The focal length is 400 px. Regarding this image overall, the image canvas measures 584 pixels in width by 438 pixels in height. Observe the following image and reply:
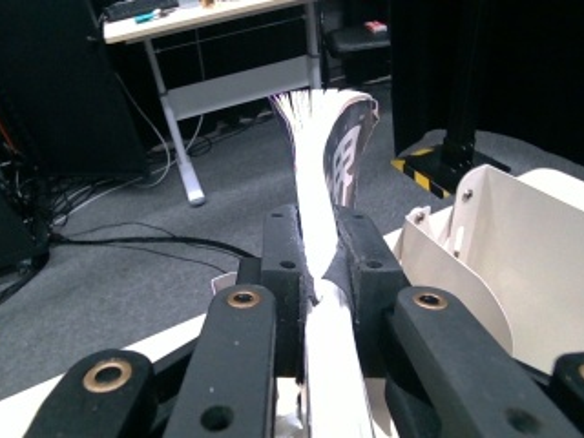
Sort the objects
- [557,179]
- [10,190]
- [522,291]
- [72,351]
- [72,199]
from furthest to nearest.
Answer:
1. [72,199]
2. [10,190]
3. [72,351]
4. [557,179]
5. [522,291]

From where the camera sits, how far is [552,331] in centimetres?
29.7

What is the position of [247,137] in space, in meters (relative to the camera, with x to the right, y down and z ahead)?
(-0.255, -0.463, 2.255)

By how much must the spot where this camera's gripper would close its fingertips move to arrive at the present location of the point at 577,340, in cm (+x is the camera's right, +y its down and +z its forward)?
(19.3, 7.7, 16.6)

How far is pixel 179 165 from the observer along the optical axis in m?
2.00

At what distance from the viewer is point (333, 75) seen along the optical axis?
96.42 inches

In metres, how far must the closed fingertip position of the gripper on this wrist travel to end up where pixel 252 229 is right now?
1.49

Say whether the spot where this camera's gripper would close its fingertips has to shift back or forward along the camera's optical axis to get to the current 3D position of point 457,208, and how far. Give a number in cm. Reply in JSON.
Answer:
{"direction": "forward", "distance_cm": 19.5}

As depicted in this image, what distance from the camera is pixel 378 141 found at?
2014mm

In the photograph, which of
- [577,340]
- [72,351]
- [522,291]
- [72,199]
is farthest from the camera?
[72,199]

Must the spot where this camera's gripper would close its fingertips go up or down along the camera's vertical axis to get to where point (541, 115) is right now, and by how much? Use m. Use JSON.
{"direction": "up", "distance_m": 0.340}

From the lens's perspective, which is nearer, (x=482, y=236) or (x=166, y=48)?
(x=482, y=236)

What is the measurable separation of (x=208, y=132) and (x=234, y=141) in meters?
0.19

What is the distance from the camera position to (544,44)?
3.935 ft

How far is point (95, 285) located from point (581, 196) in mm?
1455

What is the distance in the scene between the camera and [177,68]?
74.82 inches

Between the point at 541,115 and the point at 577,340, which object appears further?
the point at 541,115

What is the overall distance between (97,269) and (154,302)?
1.096 feet

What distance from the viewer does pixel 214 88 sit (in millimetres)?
1896

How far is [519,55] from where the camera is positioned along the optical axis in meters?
1.29

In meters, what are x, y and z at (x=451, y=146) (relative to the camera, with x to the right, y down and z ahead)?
(0.633, -0.286, 1.585)

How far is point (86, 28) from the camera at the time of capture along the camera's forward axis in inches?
55.68

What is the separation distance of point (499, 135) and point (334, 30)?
1.09m

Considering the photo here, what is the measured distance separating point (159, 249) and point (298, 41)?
1.28 metres

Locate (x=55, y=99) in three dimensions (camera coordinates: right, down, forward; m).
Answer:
(-0.994, -0.503, 1.630)

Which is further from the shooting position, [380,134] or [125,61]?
[380,134]

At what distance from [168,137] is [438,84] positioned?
52.74 inches
